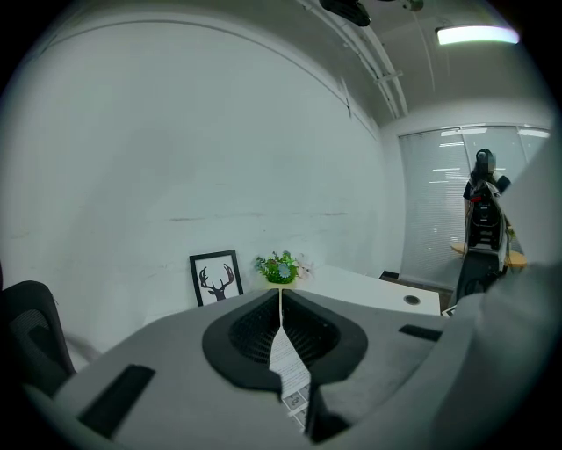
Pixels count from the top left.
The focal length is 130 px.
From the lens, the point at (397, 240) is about 1.78 m away.
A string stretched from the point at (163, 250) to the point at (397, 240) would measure 2.71 m.
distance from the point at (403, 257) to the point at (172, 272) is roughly 2.77 m
